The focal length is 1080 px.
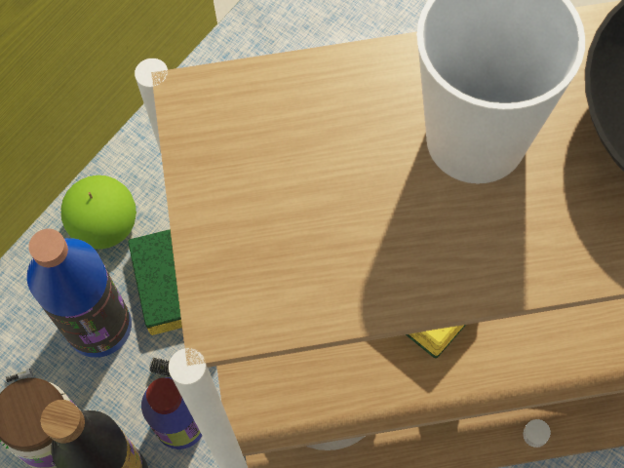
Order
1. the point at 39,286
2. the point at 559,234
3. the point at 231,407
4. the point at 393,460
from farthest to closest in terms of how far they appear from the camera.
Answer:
the point at 393,460
the point at 39,286
the point at 231,407
the point at 559,234

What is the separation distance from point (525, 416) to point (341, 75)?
510 millimetres

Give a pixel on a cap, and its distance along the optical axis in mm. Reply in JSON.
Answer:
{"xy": [536, 433], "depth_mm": 1019}

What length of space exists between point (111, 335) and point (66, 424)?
0.759 ft

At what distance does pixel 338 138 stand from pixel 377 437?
476 mm

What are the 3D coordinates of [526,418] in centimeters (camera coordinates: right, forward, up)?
(20.7, 103.9, -17.8)

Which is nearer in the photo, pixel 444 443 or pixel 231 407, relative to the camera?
pixel 231 407

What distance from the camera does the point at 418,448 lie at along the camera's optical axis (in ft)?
3.380

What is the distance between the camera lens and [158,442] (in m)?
1.047

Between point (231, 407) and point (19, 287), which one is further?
point (19, 287)

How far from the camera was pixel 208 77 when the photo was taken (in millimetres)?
652

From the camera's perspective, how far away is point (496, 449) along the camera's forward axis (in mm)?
1028

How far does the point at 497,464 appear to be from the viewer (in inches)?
40.24

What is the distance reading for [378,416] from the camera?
80.5 cm

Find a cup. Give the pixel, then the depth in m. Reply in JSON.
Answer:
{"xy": [492, 70], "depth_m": 0.614}

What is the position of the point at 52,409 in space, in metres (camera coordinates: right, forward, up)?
(-0.199, 0.826, -0.135)

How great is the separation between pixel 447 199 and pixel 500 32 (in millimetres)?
98

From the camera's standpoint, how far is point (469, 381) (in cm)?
81.4

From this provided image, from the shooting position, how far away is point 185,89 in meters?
0.649
